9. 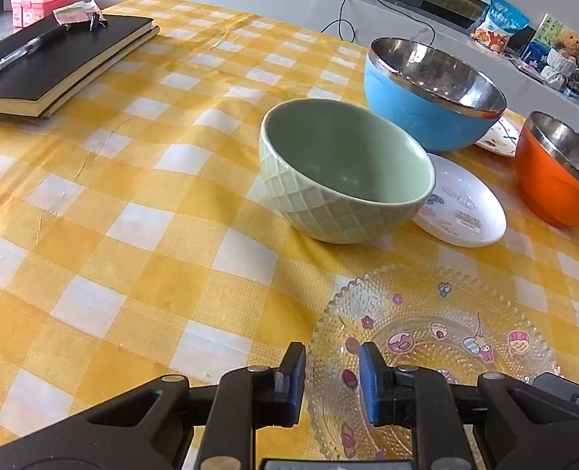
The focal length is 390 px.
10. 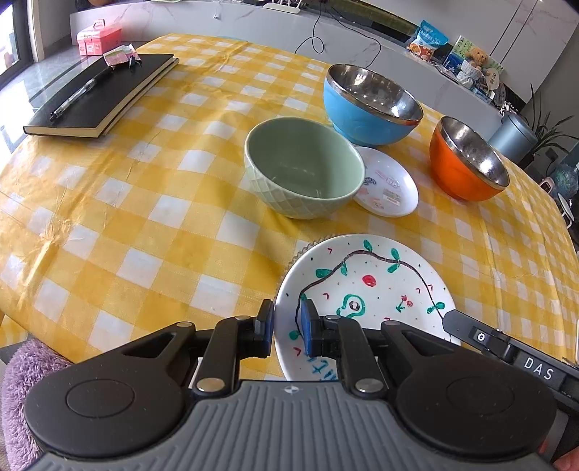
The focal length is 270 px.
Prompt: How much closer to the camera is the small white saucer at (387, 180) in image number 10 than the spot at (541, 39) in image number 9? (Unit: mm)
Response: 1076

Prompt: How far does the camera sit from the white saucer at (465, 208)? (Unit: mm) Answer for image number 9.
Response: 283

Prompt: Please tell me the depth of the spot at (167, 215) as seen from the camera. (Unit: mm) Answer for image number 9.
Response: 214

